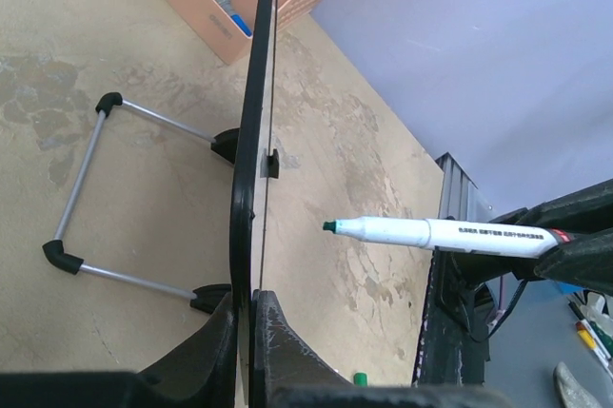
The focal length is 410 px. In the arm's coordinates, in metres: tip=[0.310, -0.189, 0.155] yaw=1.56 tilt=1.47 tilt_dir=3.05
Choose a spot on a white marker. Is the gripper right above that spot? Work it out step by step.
White marker: pixel (429, 233)
Spot straight below the gripper: (117, 386)
Gap right in the image ≈ 0.026 m
Gap up in the image ≈ 0.007 m
Image right, in the arm's axes = (cos(yaw), sin(yaw)) = (cos(1.56), sin(1.56)) = (0.011, 1.000)
Image up, in the arm's axes = (-sin(yaw), cos(yaw)) = (-1.000, 0.011)
Move = gap right × image right + gap up × image up = 0.026 × (0.011, 1.000) + 0.007 × (-1.000, 0.011) = (-0.007, 0.026) m
Target = tip + move = (0.310, -0.189) + (-0.007, 0.026) = (0.303, -0.163) m
Distance to move = √((-0.007)² + 0.026²) = 0.027 m
Lined up (within 0.02 m)? 0.027 ≥ 0.02, so no
